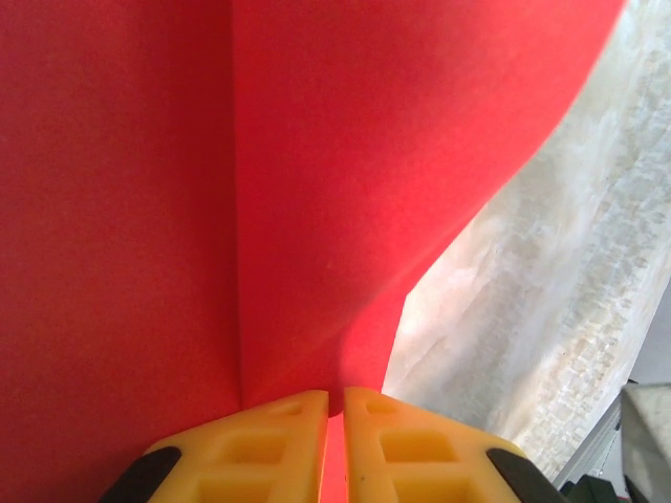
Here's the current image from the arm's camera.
**Question:** how far behind the surface at (218, 335), depth-wise, is the surface at (420, 304)?
**Answer:** 39 mm

**Question:** how far behind the surface at (394, 209), depth-wise, is the surface at (459, 403)?
**Answer:** 61 mm

**Question:** how far behind the surface at (515, 90), depth-wise, is the surface at (568, 384)?
**Answer:** 160 mm

**Question:** Taking depth into account, what's the distance between the surface at (515, 90) and the surface at (394, 209)?
**Answer:** 53 mm

**Question:** How far is the surface at (376, 153) from where the picture was taken?
**Answer:** 82 mm

**Question:** Straight-line distance, the surface at (218, 335) to the surface at (376, 153)?
**Answer:** 46 mm

**Question:** How much distance lies between the surface at (459, 403) and the surface at (568, 384), point to point?
**Answer:** 165 mm

